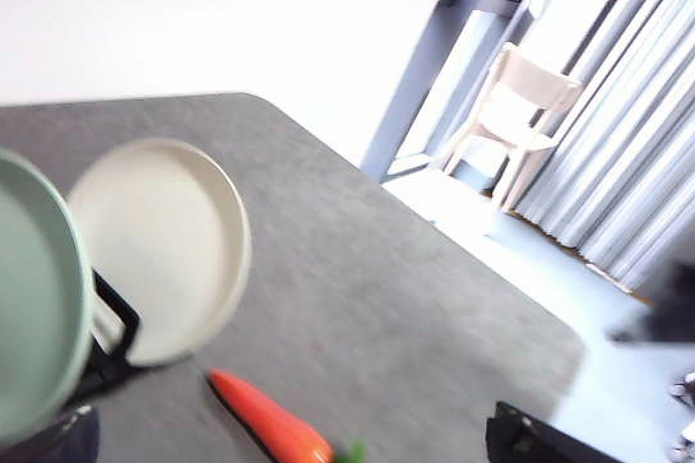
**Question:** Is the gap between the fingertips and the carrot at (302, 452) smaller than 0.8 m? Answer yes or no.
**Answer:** Yes.

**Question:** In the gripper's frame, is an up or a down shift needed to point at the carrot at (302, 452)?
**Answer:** Down.

